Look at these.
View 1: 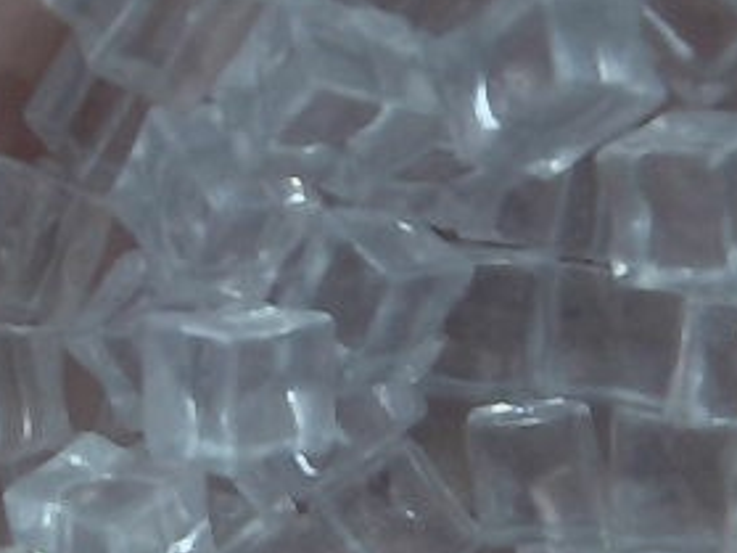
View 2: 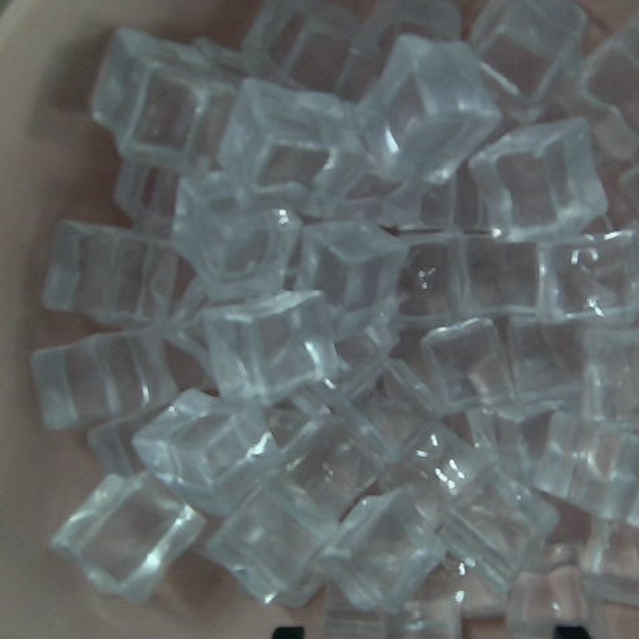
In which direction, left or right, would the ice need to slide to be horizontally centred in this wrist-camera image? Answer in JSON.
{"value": "right"}
